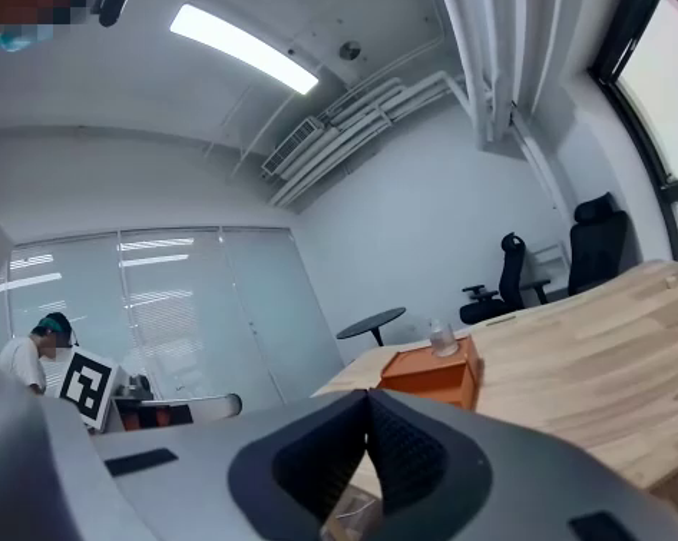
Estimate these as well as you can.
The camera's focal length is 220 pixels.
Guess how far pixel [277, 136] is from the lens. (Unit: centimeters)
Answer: 263.6 centimeters
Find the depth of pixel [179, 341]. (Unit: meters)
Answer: 1.737 meters
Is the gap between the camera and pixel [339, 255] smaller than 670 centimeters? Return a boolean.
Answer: true
